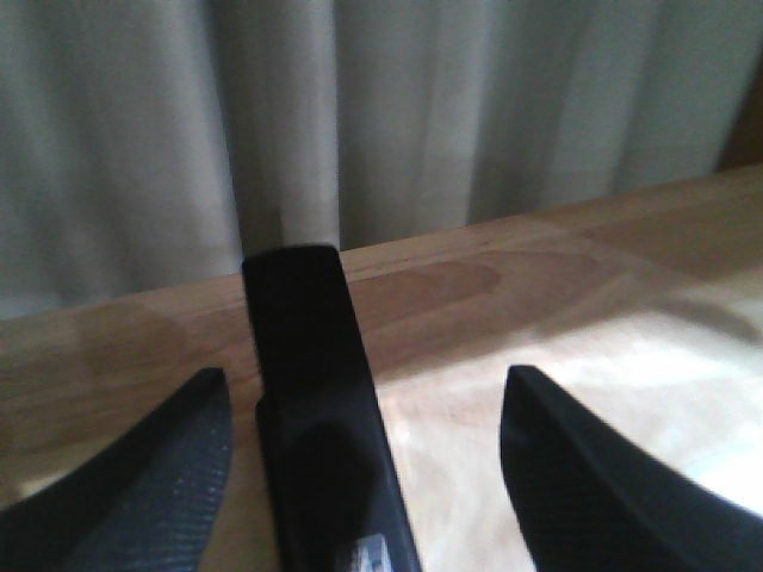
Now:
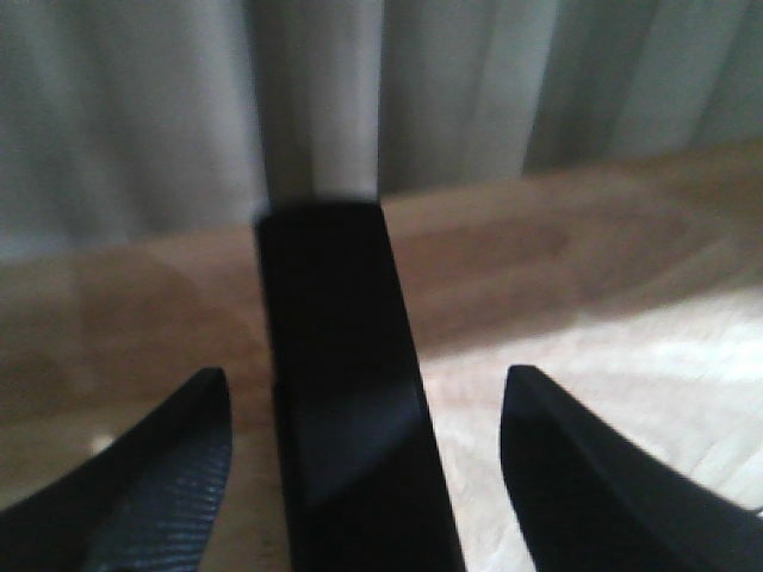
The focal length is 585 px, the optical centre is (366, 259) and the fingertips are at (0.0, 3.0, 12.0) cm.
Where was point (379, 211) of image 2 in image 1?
[336, 255]
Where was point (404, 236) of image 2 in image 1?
[359, 279]
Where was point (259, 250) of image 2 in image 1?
[243, 284]
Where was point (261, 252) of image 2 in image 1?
[245, 285]
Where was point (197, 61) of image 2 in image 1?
[177, 137]
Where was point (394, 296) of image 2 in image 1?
[351, 320]
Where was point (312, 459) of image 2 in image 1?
[292, 444]
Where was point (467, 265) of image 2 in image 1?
[415, 301]
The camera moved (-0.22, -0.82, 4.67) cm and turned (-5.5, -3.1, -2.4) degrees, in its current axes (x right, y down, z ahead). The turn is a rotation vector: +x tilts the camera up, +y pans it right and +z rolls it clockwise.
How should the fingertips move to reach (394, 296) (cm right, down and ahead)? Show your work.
In image 1: (351, 320)
Lens distortion: small
Without the rotation = (351, 320) rotated by (5.5, 3.1, 2.4) degrees = (381, 264)
Parallax in y = 264 - 296 = -32 px
Pixels from centre = 264 - 259 = 5 px
Depth = (focal length · move down - pixels from centre · move ahead) / parallax = (585 · (-0.82) - 5 · 4.67) / (-32) = (-479.7 - 23.35) / (-32) = -503.05 / (-32) = 15.7 cm
Right of the camera = (x - centre x) · depth / focal length = (394 - 366) · 15.7 / 585 = 0.8 cm
Down from the camera = (y - centre y) · depth / focal length = (296 - 259) · 15.7 / 585 = 1.0 cm
From the fingertips = (right, down, depth) - fingertips = (0.8, 1.0, 15.7) - (0.0, 3.0, 12.0) = (0.8, -2.0, 3.7) cm
If I closed now, would that point be between the fingertips? no
